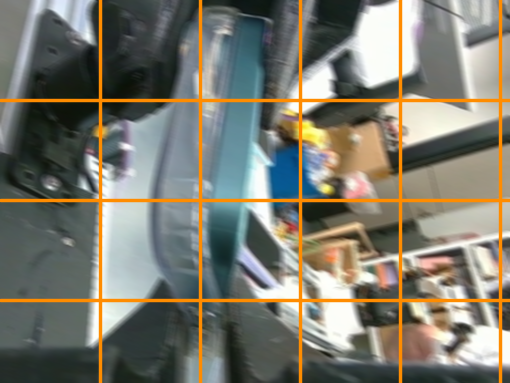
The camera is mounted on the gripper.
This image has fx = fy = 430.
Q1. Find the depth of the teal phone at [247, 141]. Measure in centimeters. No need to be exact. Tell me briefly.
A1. That's 8 cm.

